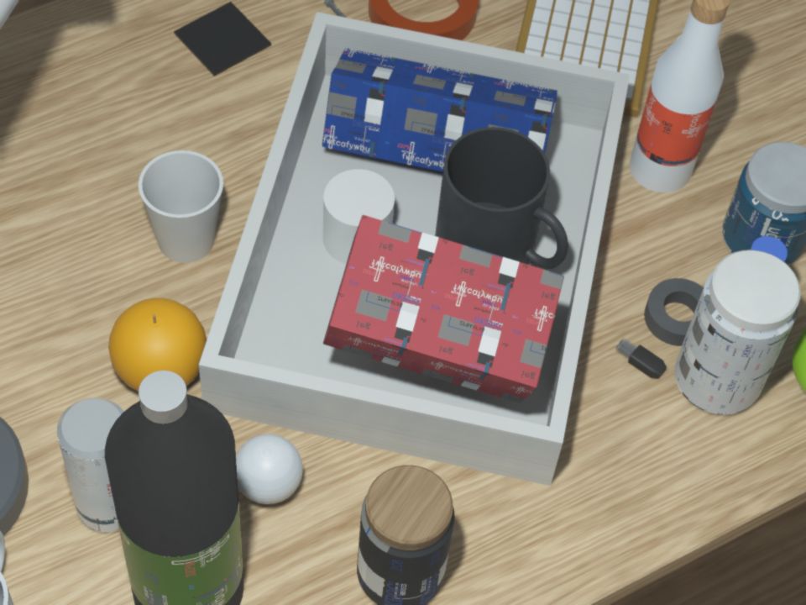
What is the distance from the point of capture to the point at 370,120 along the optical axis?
1494mm

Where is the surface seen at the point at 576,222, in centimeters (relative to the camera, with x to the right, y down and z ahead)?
(16.1, -7.4, 151.9)

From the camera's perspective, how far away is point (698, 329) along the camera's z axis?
135.1 centimetres

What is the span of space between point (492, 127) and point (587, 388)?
9.54 inches

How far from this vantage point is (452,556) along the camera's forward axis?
1.331 m

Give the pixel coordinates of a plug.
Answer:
(642, 359)

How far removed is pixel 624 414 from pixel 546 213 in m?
0.186

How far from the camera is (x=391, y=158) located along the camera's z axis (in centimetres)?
150.9

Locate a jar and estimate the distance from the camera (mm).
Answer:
(405, 536), 1200 mm

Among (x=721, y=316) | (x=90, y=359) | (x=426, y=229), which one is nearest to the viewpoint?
(x=721, y=316)

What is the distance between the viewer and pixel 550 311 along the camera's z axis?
1316 mm

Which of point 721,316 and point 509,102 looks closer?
point 721,316

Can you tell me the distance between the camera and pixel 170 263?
4.829 feet

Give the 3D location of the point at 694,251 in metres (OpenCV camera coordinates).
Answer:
(0.269, -0.047, 1.512)

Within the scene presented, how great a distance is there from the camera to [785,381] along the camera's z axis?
1440 mm

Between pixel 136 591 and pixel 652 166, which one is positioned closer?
pixel 136 591

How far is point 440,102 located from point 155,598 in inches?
20.51

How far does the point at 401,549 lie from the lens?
47.68 inches

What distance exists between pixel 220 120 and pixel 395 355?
37.0 centimetres
